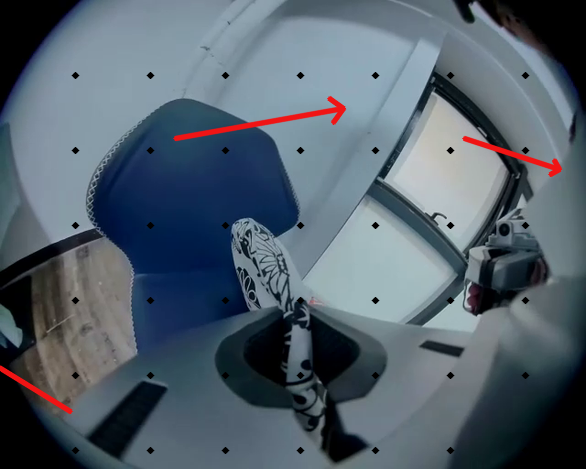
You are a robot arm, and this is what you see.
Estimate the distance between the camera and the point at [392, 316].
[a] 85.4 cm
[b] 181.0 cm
a
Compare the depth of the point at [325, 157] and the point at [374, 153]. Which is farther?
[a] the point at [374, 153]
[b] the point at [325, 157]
b
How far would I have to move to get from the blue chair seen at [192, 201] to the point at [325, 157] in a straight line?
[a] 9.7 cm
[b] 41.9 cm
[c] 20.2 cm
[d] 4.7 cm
b
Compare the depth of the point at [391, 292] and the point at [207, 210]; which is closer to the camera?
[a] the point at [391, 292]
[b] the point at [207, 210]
b
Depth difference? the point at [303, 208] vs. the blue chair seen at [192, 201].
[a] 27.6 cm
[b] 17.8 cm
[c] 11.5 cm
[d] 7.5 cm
a
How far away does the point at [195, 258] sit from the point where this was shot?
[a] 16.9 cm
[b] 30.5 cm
b
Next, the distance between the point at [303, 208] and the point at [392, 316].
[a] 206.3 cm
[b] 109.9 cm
b
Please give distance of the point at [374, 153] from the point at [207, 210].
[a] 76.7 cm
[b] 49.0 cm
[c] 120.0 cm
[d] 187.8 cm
b
